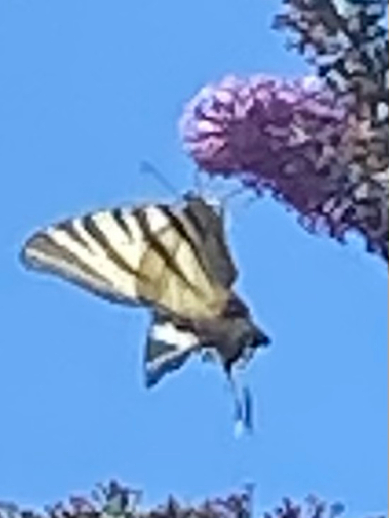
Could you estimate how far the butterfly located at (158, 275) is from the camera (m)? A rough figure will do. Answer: 0.48 metres
